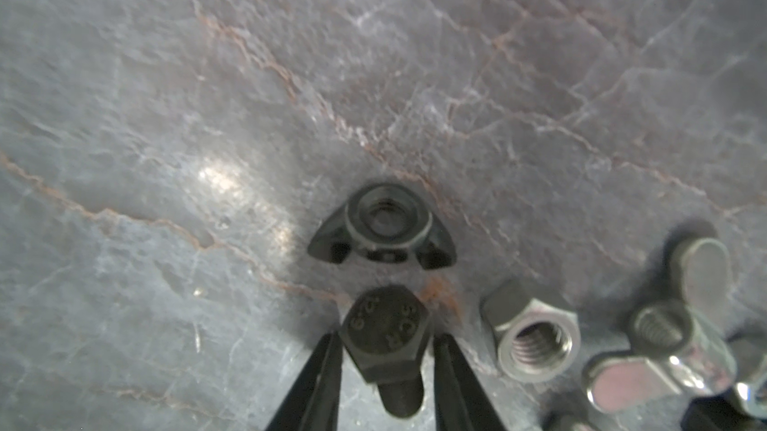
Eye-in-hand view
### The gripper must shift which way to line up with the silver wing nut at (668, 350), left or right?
Right

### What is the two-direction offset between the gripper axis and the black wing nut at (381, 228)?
Left: 0.0 cm; up: 4.6 cm

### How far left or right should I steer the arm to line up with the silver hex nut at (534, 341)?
Right: 4.4 cm

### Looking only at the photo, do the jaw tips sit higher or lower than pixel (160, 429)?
Higher

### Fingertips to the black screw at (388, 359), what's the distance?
1.8 cm

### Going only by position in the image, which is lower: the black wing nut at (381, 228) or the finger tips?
The finger tips

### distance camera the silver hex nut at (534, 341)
8.9 cm

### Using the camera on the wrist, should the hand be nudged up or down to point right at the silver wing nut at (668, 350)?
Up

